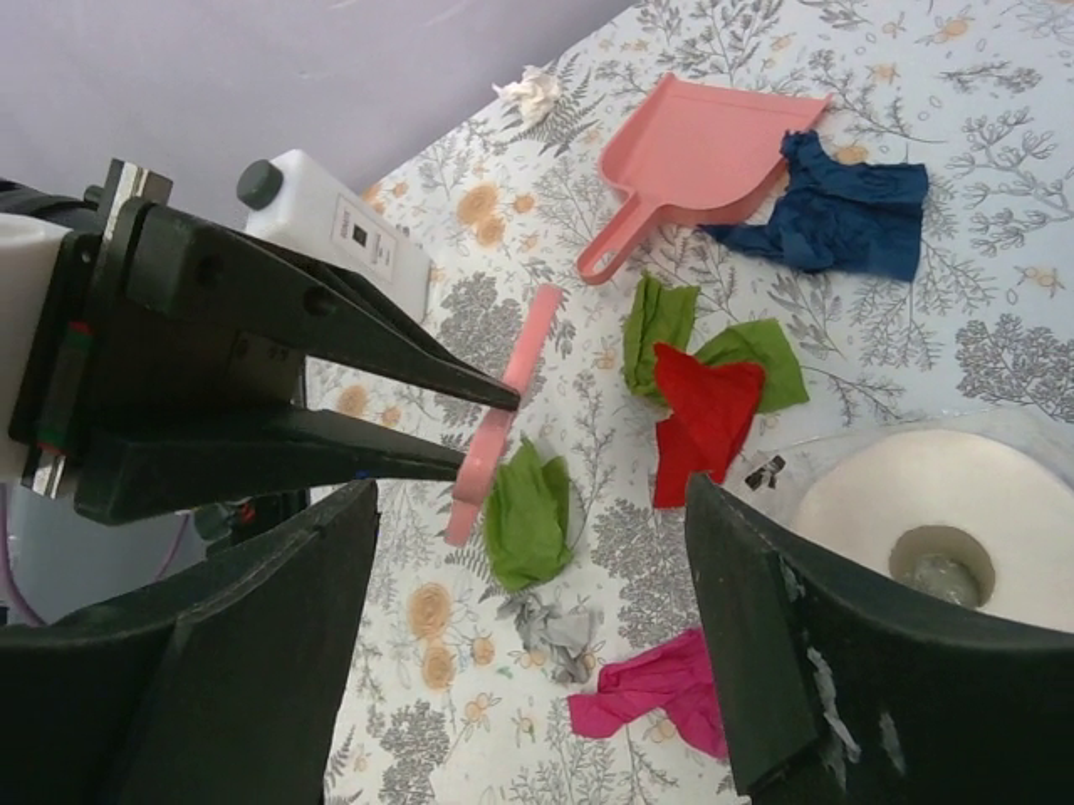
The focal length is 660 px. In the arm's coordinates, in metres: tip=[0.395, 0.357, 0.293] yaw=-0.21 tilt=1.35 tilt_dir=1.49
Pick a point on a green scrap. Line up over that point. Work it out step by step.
Green scrap: at (527, 510)
Spot straight below the gripper: (779, 629)
Error right in the picture ≈ -0.152 m
Error up in the picture ≈ 0.084 m
Picture right, in the arm's axes = (cos(yaw), sin(yaw)) = (cos(-0.21), sin(-0.21)) = (0.978, -0.208)
Picture up, in the arm's axes = (-sin(yaw), cos(yaw)) = (0.208, 0.978)
Move = error right × picture right + error up × picture up = -0.152 × (0.978, -0.208) + 0.084 × (0.208, 0.978) = (-0.131, 0.114) m
New position = tip + move = (0.395, 0.357) + (-0.131, 0.114) = (0.264, 0.471) m
Distance to move = √((-0.131)² + 0.114²) = 0.174 m
Already lined up (within 0.02 m)? 0.174 ≥ 0.02, so no
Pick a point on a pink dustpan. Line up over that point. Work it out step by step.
Pink dustpan: at (692, 160)
Spot straight below the gripper: (779, 629)
Error right in the picture ≈ -0.012 m
Error up in the picture ≈ 0.342 m
Picture right, in the arm's axes = (cos(yaw), sin(yaw)) = (cos(-0.21), sin(-0.21)) = (0.978, -0.208)
Picture up, in the arm's axes = (-sin(yaw), cos(yaw)) = (0.208, 0.978)
Move = error right × picture right + error up × picture up = -0.012 × (0.978, -0.208) + 0.342 × (0.208, 0.978) = (0.059, 0.337) m
New position = tip + move = (0.395, 0.357) + (0.059, 0.337) = (0.454, 0.694) m
Distance to move = √(0.059² + 0.337²) = 0.342 m
Already lined up (within 0.02 m)? 0.342 ≥ 0.02, so no
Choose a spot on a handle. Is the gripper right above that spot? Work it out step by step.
Handle: at (609, 250)
Spot straight below the gripper: (779, 629)
Error right in the picture ≈ -0.071 m
Error up in the picture ≈ 0.256 m
Picture right, in the arm's axes = (cos(yaw), sin(yaw)) = (cos(-0.21), sin(-0.21)) = (0.978, -0.208)
Picture up, in the arm's axes = (-sin(yaw), cos(yaw)) = (0.208, 0.978)
Move = error right × picture right + error up × picture up = -0.071 × (0.978, -0.208) + 0.256 × (0.208, 0.978) = (-0.016, 0.265) m
New position = tip + move = (0.395, 0.357) + (-0.016, 0.265) = (0.379, 0.622) m
Distance to move = √((-0.016)² + 0.265²) = 0.265 m
Lined up (within 0.02 m)? 0.265 ≥ 0.02, so no
